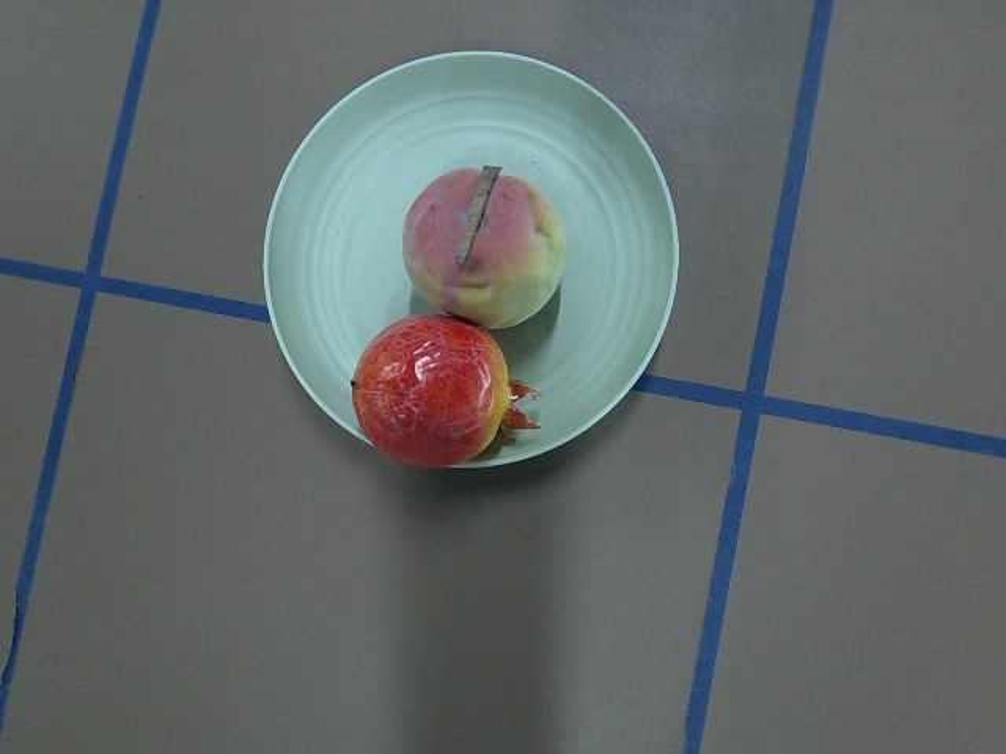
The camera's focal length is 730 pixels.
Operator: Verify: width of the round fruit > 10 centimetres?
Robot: nope
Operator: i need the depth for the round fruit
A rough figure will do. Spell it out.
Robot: thirty-five centimetres
